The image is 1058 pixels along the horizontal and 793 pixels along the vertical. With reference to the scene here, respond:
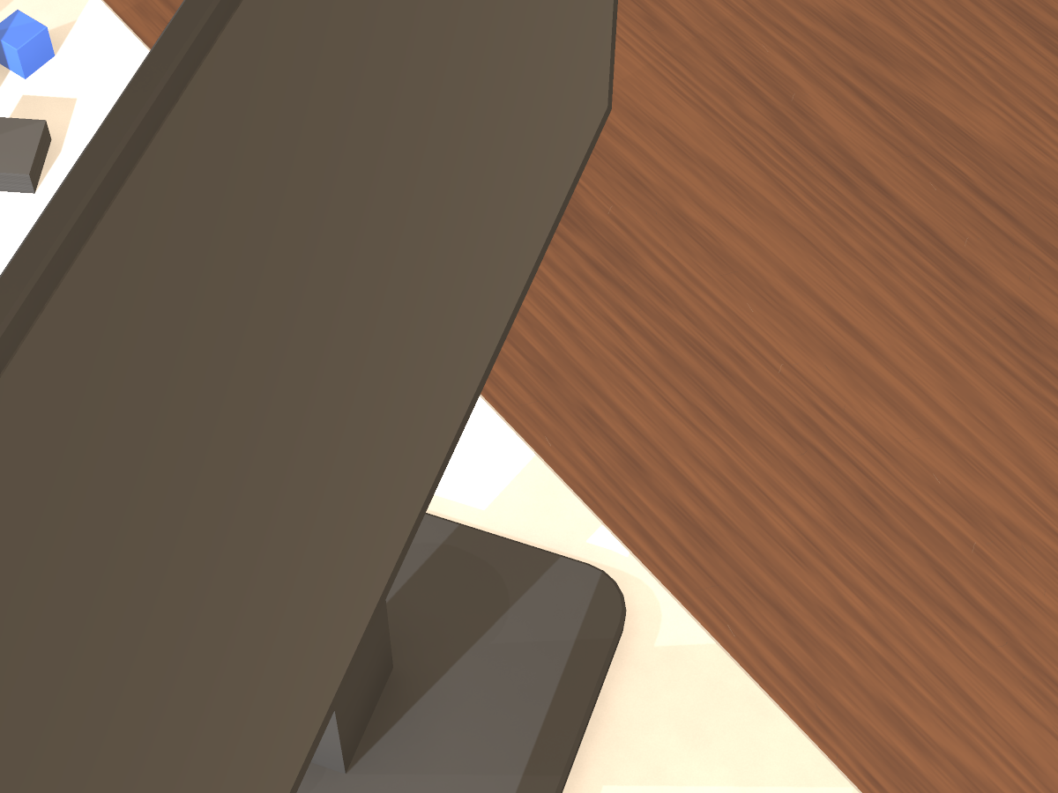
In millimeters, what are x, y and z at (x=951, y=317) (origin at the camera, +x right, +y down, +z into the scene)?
(409, -76, 1860)

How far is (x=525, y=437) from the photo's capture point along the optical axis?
1.78m

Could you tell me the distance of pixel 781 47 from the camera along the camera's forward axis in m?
2.07

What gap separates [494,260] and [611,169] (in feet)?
3.94

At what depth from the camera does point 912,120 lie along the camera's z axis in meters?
2.01

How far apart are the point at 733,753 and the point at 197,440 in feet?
1.34

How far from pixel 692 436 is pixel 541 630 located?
0.91m

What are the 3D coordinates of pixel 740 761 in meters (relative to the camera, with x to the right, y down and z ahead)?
(0.094, 0.162, 0.852)

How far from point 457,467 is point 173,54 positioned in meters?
0.52

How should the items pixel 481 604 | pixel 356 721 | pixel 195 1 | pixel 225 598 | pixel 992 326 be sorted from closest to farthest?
pixel 195 1
pixel 225 598
pixel 356 721
pixel 481 604
pixel 992 326

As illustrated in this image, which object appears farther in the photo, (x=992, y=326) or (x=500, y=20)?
(x=992, y=326)

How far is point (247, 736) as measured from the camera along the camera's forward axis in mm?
641

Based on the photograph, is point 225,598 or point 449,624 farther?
point 449,624

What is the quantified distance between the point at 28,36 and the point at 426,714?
1.548 ft

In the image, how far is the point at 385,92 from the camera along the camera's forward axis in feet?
1.92

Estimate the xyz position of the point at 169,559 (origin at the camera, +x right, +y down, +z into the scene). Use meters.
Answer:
(-0.097, 0.044, 0.522)

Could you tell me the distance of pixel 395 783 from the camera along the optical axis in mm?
835

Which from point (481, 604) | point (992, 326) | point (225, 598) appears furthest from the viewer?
point (992, 326)

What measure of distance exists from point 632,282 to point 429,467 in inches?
44.11

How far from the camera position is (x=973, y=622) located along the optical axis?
1.67 m

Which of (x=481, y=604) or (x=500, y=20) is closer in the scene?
(x=500, y=20)

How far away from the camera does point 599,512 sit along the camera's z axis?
1.73m

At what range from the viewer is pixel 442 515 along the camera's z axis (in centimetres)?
92.5
